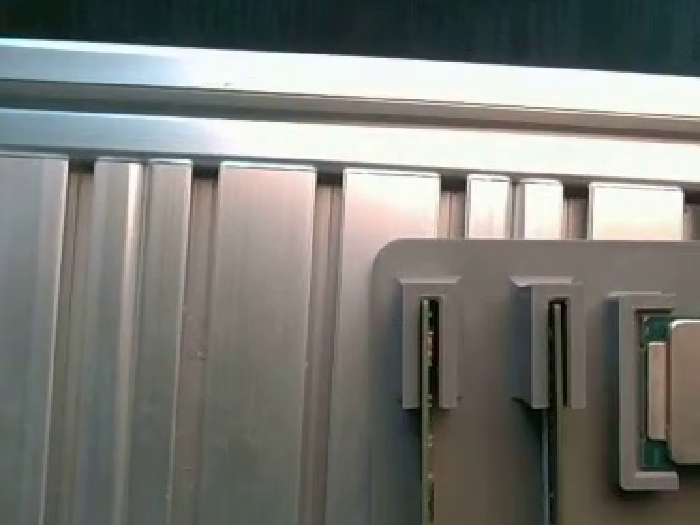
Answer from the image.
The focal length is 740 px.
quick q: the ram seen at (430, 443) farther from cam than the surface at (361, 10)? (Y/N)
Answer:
N
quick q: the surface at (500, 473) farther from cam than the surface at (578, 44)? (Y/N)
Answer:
N
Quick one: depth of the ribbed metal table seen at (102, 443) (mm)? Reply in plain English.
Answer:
In this image, the depth of the ribbed metal table seen at (102, 443) is roughly 241 millimeters.
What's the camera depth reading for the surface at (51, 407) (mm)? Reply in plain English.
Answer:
From where the picture was taken, the surface at (51, 407) is about 242 millimeters away.
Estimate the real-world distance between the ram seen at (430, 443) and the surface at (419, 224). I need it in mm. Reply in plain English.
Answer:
In the real scene, the ram seen at (430, 443) and the surface at (419, 224) are separated by 70 millimeters, point to point.
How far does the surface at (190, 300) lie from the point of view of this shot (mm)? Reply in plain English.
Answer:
Relative to the camera, the surface at (190, 300) sits at a depth of 243 millimeters.
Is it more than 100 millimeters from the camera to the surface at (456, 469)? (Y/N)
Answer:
Y
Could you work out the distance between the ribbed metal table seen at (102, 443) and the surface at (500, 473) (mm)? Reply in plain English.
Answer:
distance from the ribbed metal table seen at (102, 443) to the surface at (500, 473) is roughly 126 millimeters
